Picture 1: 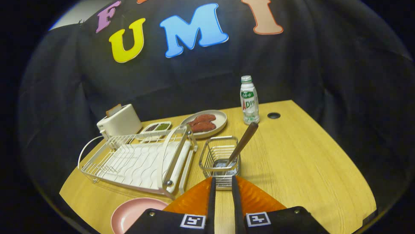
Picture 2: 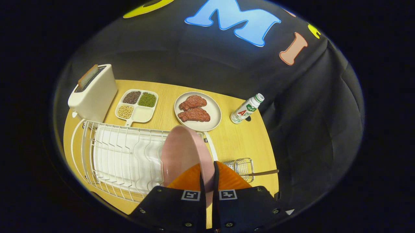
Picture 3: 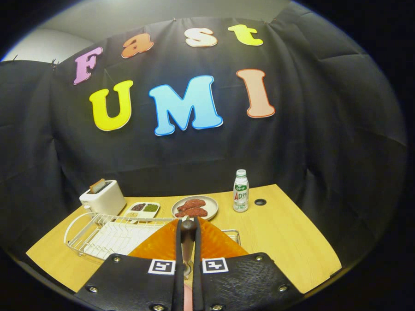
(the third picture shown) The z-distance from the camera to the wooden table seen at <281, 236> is 36 cm.
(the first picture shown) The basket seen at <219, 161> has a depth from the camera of 32 cm.
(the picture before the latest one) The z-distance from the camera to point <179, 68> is 40 cm.
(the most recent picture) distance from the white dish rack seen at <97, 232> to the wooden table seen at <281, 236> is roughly 68 cm
